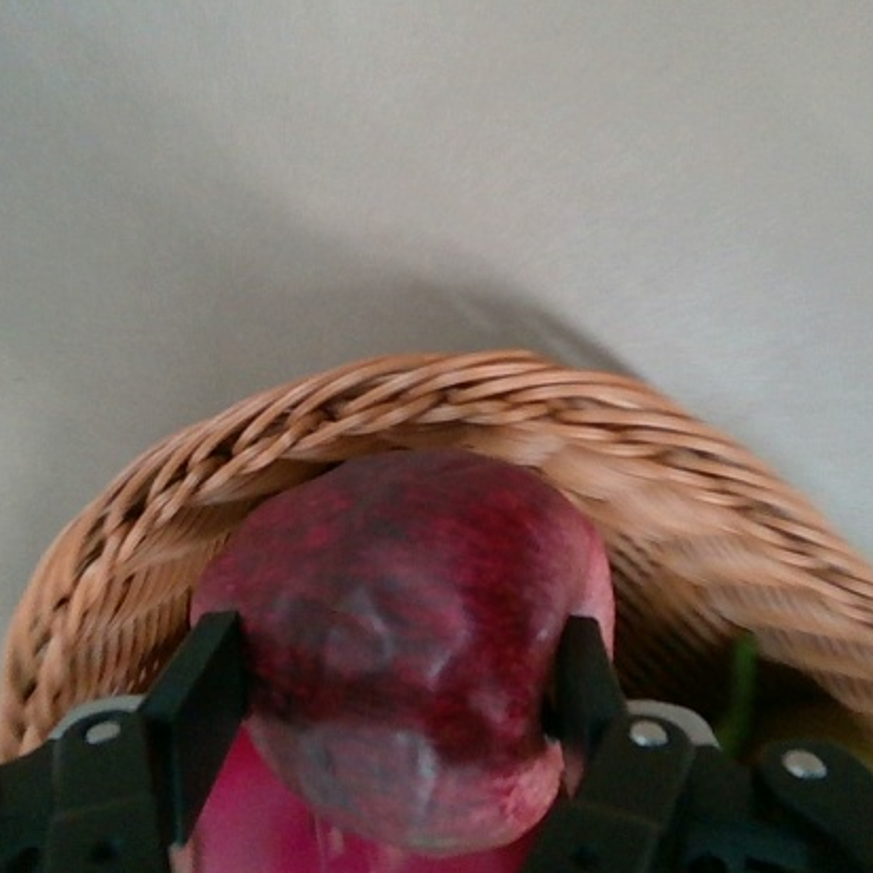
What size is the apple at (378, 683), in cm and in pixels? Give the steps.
Physical size ≈ 6.7 cm
Opposite edges: (330, 822), (459, 453)
Size in pixels = √((459 − 330)² + (822 − 453)²) = 391 px
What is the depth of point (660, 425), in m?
0.194
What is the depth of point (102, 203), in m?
0.244
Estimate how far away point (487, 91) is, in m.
0.239
